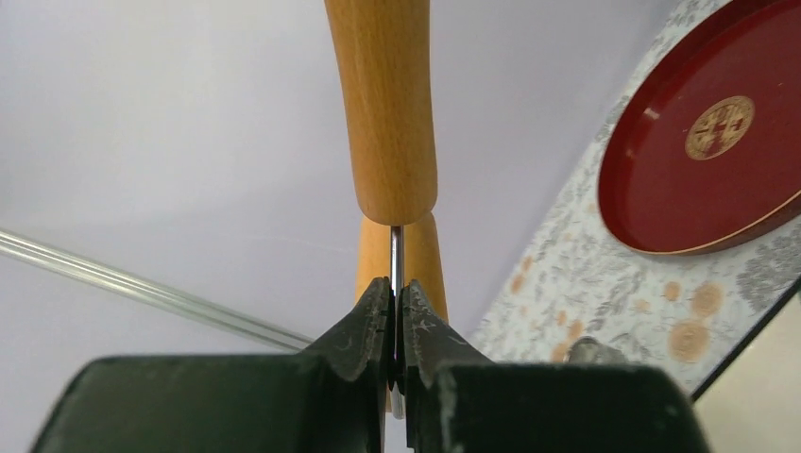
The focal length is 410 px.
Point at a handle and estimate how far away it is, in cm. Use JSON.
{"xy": [379, 27], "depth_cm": 9.6}
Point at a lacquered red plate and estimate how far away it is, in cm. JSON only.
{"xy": [699, 179], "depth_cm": 42.1}
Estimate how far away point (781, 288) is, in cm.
30.9
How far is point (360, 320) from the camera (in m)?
0.097
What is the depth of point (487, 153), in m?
0.679
